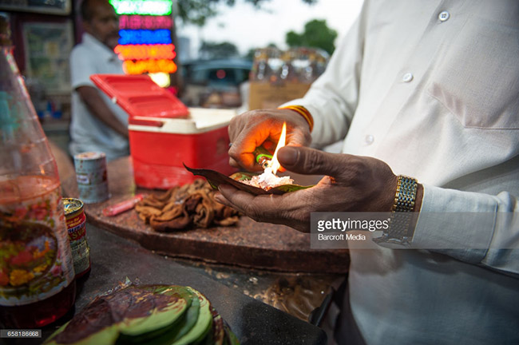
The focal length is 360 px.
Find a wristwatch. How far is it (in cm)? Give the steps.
Position in the image: (402, 213)
Endpoints: (394, 243), (410, 177)
Span in pixels = √((410 - 394)² + (243 - 177)²) = 68 px
Real span ≈ 7.1 cm
Distance = focal length × real span / span in pixels = 360 × 7.1 / 68 = 37.6 cm
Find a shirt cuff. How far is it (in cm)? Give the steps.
Position in the image: (456, 223)
Endpoints: (418, 218), (494, 228)
Span in pixels = √((494 - 418)² + (228 - 218)²) = 77 px
Real span ≈ 8.0 cm
Distance = focal length × real span / span in pixels = 360 × 8.0 / 77 = 37.4 cm
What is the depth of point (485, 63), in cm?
38.3
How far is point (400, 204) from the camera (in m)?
0.365
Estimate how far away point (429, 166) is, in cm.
41.5
